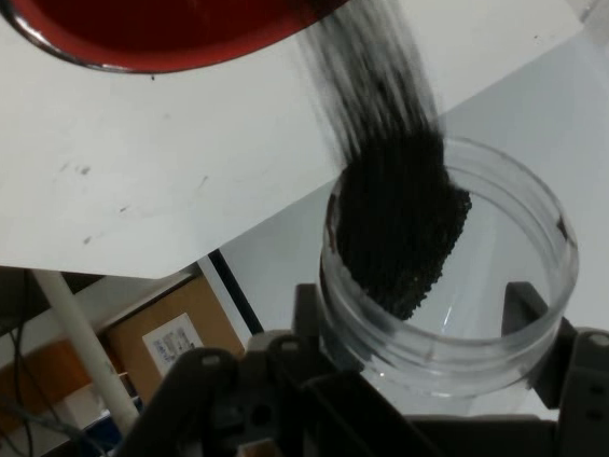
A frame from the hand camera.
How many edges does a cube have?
A cube has twelve edges.
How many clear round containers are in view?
Just one.
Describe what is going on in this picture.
A black gripper is holding a clear, round container, and a stream of small black grains is falling into or out of it. A white surface with a few dark specks and part of a shiny red object are at the top. A brown box with a white label, a pale pole and some cables can be seen at the lower left.
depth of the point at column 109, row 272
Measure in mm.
632
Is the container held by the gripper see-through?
Yes, the container is clear.
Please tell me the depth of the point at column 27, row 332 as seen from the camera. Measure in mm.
1157
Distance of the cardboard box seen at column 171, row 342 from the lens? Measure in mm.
1288
